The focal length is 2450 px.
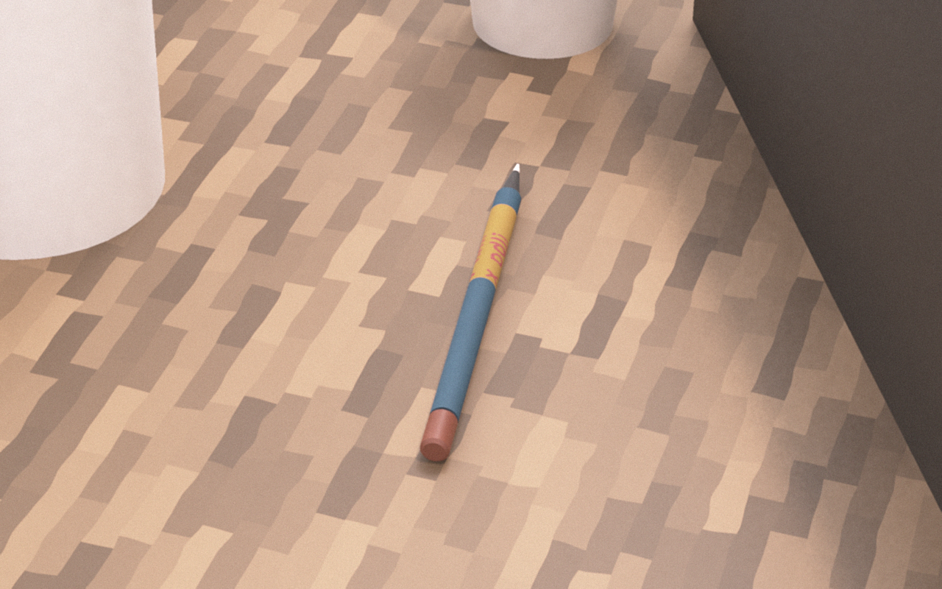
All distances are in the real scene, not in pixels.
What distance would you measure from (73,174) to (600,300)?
0.163m

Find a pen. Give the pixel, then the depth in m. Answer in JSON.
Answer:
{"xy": [472, 322], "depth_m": 0.712}

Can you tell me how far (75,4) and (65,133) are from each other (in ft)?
0.139

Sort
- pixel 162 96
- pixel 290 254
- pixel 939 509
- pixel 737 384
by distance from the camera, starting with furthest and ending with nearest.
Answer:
pixel 162 96 > pixel 290 254 > pixel 737 384 > pixel 939 509

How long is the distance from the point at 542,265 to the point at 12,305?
161mm

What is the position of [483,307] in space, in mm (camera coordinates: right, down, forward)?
(4, 4, 720)

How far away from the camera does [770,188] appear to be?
785 millimetres

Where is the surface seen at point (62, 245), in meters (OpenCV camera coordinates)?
(-0.125, -0.015, 0.749)

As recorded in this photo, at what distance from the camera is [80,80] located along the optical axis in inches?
28.38

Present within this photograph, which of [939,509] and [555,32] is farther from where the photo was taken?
[555,32]

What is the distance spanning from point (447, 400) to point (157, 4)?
0.258 metres

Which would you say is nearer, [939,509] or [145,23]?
[939,509]

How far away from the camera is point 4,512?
65.6 centimetres

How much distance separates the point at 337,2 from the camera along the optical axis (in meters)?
0.878

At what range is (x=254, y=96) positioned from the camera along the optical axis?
82.7cm

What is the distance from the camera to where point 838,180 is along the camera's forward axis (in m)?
0.721

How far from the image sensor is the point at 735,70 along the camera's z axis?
821 millimetres

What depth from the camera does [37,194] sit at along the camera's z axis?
0.736m
